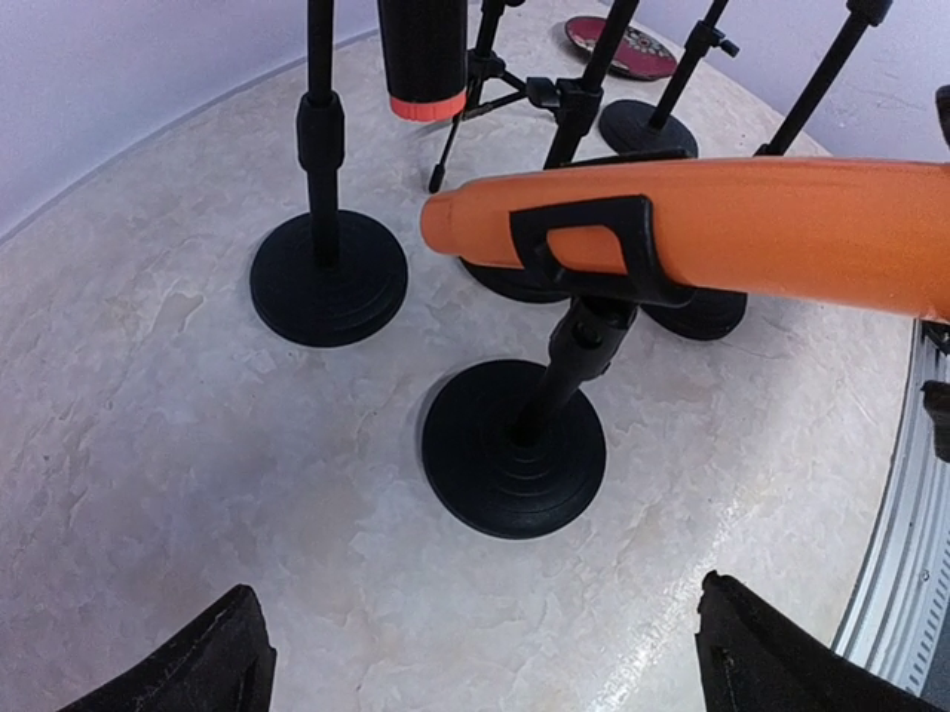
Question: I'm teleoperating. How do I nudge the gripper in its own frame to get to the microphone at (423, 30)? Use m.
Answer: 0.020 meters to the left, 0.121 meters up, 0.136 meters forward

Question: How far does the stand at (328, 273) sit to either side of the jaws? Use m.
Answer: 0.097 meters to the left

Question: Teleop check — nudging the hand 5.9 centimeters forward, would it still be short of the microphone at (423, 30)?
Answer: Yes

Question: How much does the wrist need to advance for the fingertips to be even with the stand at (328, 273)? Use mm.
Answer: 261 millimeters

